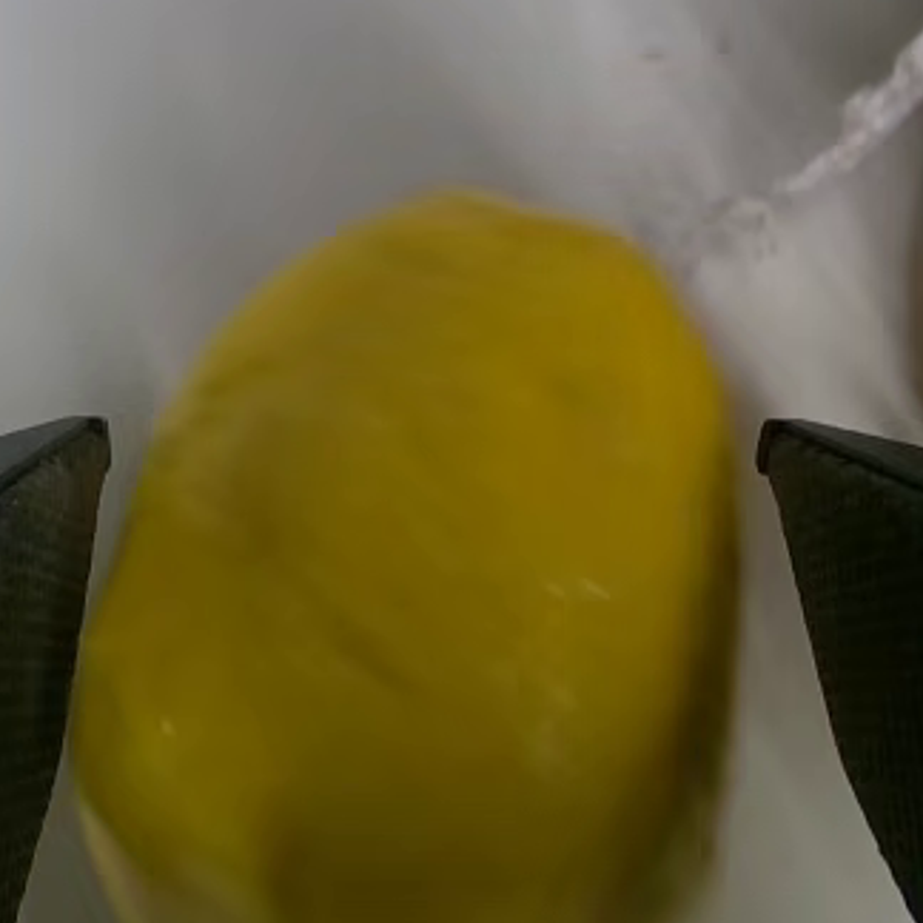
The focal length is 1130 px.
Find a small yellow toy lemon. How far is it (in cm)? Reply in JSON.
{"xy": [425, 602], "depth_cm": 7.2}
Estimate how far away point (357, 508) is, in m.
0.076
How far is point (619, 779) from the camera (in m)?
0.073
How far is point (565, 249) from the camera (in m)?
0.092
